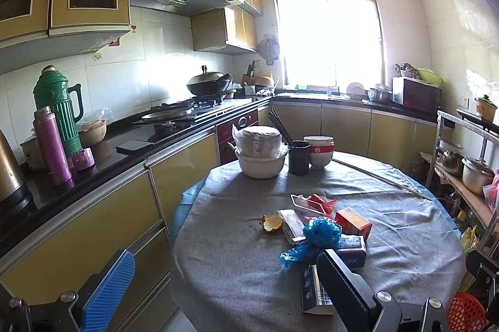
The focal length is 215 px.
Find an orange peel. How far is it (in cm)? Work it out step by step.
Location: (271, 223)
Edge pixels: (261, 224), (283, 221)
Apparent span = sqrt((283 - 261)^2 + (224 - 221)^2) = 22 px
Real span: about 4.9 cm
Distance from the camera = focal length * real span / apparent span = 215 * 4.9 / 22 = 47.9 cm
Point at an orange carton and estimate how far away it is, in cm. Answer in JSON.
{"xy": [352, 223], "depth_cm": 39.2}
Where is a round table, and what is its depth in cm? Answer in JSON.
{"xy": [253, 285], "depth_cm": 35.3}
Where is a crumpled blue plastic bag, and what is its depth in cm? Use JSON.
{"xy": [315, 238], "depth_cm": 35.7}
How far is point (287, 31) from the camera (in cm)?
175.0
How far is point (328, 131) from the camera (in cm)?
156.0
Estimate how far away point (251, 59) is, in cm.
200.3
